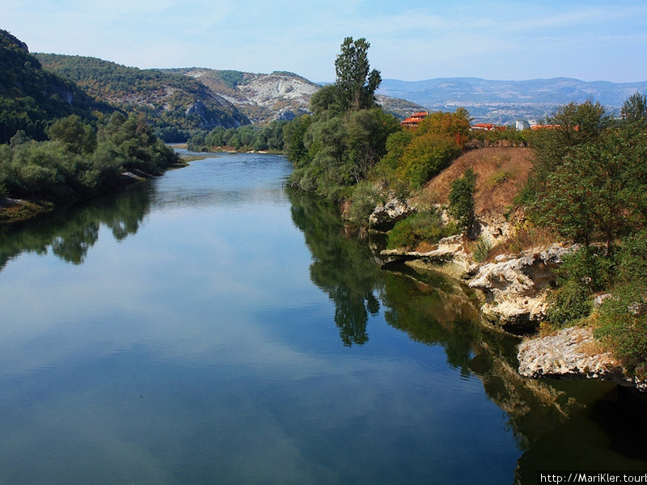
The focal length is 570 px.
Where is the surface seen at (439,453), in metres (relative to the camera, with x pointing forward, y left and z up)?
(13.29, -2.72, -4.96)

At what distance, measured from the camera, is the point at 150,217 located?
1748 inches

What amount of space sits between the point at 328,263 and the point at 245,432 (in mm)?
17217

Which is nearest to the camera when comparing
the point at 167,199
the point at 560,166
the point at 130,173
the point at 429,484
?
the point at 429,484

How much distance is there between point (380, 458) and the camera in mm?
13116

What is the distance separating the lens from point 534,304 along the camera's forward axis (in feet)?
61.6

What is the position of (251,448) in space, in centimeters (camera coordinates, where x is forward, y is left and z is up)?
(1353, 172, -491)

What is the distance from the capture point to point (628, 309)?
12506mm

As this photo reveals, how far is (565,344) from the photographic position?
543 inches

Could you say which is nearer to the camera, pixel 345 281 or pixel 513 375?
pixel 513 375

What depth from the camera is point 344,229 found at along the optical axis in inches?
1589

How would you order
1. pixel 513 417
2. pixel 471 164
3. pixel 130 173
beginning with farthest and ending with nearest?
pixel 130 173 → pixel 471 164 → pixel 513 417

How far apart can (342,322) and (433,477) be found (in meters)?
9.91

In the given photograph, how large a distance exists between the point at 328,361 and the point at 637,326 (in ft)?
30.7

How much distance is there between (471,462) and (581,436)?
3029 mm

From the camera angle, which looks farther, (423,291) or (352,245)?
(352,245)

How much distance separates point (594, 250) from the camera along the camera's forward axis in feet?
54.4

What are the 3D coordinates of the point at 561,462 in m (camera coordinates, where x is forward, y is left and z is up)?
(13.09, -5.50, -5.09)

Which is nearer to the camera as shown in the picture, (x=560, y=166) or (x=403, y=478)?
(x=403, y=478)

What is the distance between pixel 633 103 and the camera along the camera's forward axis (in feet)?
95.6

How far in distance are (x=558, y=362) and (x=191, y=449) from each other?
8912mm

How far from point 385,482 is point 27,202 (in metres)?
41.7

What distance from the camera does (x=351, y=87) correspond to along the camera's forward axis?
5699 cm
